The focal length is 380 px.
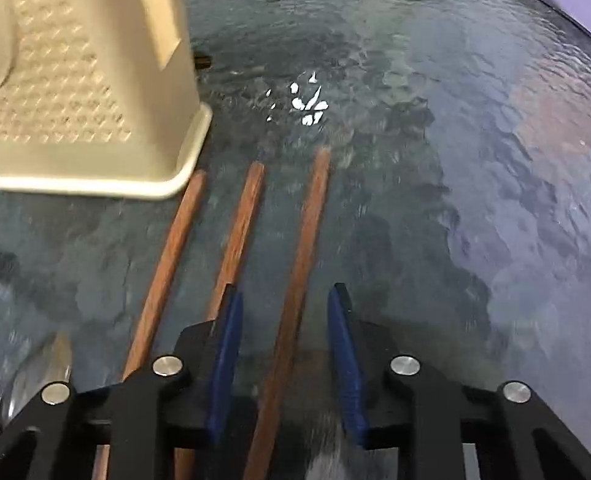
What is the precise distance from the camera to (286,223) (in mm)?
155

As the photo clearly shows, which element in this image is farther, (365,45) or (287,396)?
(365,45)

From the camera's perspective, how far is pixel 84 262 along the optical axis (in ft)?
0.48

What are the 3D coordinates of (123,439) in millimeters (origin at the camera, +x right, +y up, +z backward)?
(-30, -37, -56)

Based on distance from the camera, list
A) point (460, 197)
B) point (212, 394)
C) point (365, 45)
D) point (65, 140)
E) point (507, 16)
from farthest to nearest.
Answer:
1. point (507, 16)
2. point (365, 45)
3. point (460, 197)
4. point (65, 140)
5. point (212, 394)

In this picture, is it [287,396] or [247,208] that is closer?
[287,396]

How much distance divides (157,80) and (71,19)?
0.139 feet

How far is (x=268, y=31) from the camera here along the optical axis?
0.783 feet

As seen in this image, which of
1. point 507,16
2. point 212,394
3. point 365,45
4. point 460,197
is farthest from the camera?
point 507,16

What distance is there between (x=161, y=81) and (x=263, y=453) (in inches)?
5.37

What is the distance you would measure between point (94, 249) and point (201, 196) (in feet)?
0.18

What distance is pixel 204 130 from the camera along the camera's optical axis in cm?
17.8

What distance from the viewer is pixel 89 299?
0.14 m

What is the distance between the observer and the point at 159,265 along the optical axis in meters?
0.14

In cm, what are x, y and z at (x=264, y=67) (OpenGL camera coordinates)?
(-1.9, 10.4, -21.3)

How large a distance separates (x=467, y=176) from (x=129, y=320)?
16.0cm

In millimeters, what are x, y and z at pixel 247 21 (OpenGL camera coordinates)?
(-36, 164, -249)

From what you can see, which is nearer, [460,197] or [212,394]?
[212,394]

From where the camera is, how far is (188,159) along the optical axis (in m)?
0.17

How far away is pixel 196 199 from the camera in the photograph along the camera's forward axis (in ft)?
0.51

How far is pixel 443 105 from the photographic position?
0.19 m

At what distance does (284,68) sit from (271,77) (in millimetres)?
13

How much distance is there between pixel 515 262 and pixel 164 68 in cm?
16.2
